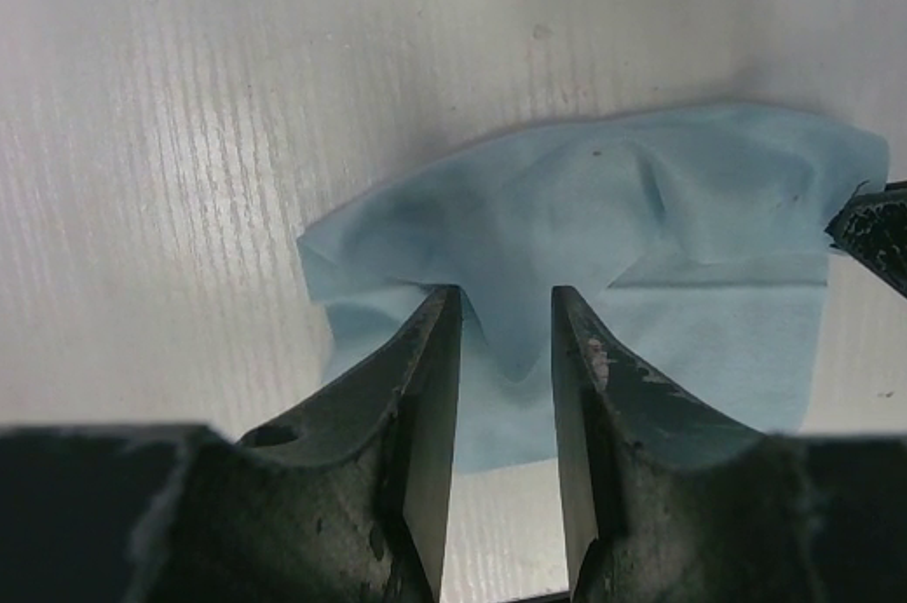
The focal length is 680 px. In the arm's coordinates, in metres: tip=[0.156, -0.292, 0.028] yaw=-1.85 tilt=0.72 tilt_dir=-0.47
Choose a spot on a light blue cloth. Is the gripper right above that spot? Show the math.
Light blue cloth: pixel (682, 216)
Where the gripper would land: (492, 286)
Gap right in the picture: about 0.044 m
Gap up in the picture: about 0.017 m
Picture right, in the arm's axes = (cos(yaw), sin(yaw)) = (cos(-1.85), sin(-1.85)) = (-0.276, -0.961)
Picture up, in the arm's axes = (-sin(yaw), cos(yaw)) = (0.961, -0.276)
Move = gap right * picture right + gap up * picture up = 0.044 * (-0.276, -0.961) + 0.017 * (0.961, -0.276) = (0.004, -0.047) m
Target = tip + move = (0.156, -0.292) + (0.004, -0.047) = (0.160, -0.339) m
Distance to move = sqrt(0.004^2 + (-0.047)^2) = 0.047 m
Lined up (within 0.02 m)? 0.047 >= 0.02, so no
